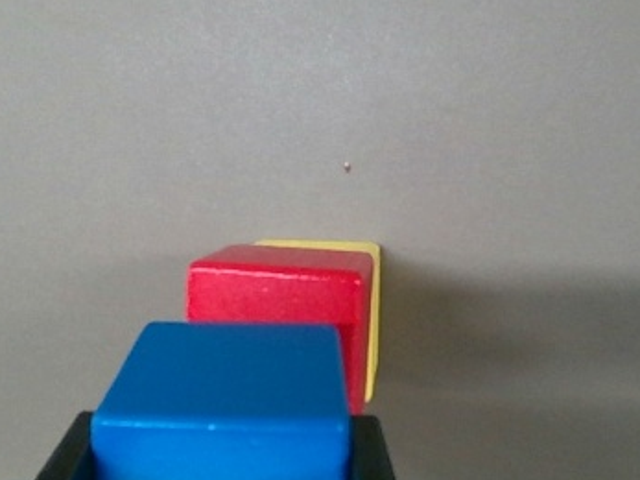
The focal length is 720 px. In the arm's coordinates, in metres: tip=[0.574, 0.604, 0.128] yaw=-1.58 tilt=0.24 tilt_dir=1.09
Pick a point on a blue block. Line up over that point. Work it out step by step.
Blue block: at (220, 462)
Going straight down, the gripper lands at: (232, 454)
Gap right in the image ~ 0.004 m
Gap up in the image ~ 0.007 m
Image right, in the arm's axes = (cos(yaw), sin(yaw)) = (cos(-1.58), sin(-1.58)) = (-0.009, -1.000)
Image up, in the arm's axes = (-sin(yaw), cos(yaw)) = (1.000, -0.009)
Move = gap right * image right + gap up * image up = 0.004 * (-0.009, -1.000) + 0.007 * (1.000, -0.009) = (0.007, -0.004) m
Target = tip + move = (0.574, 0.604) + (0.007, -0.004) = (0.581, 0.600) m
Length of the move = sqrt(0.007**2 + (-0.004)**2) = 0.008 m
Lined up to begin with (within 0.02 m)? 0.008 < 0.02, so yes
